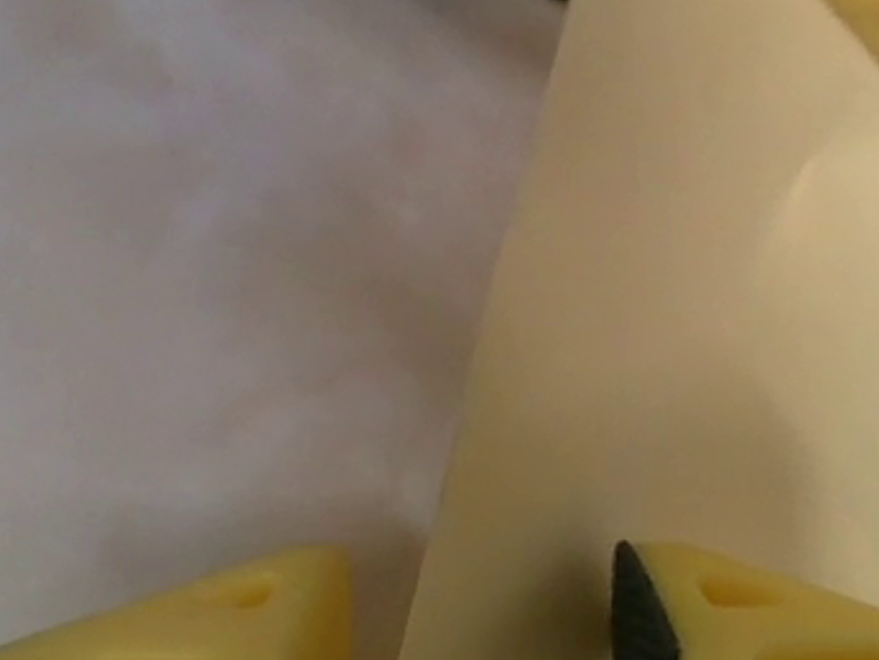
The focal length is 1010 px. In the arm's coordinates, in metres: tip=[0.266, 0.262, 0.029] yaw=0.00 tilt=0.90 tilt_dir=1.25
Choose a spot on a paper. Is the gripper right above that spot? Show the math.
Paper: pixel (808, 299)
Spot straight below the gripper: (491, 593)
Gap right in the picture ≈ 0.029 m
Gap up in the picture ≈ 0.028 m
Picture right, in the arm's axes = (cos(yaw), sin(yaw)) = (cos(0.00), sin(0.00)) = (1.000, 0.000)
Picture up, in the arm's axes = (-sin(yaw), cos(yaw)) = (0.000, 1.000)
Move = gap right × picture right + gap up × picture up = 0.029 × (1.000, 0.000) + 0.028 × (0.000, 1.000) = (0.029, 0.028) m
Goal = tip + move = (0.266, 0.262) + (0.029, 0.028) = (0.295, 0.290) m
Length of the move = √(0.029² + 0.028²) = 0.040 m
Lined up (within 0.02 m)? 0.040 ≥ 0.02, so no
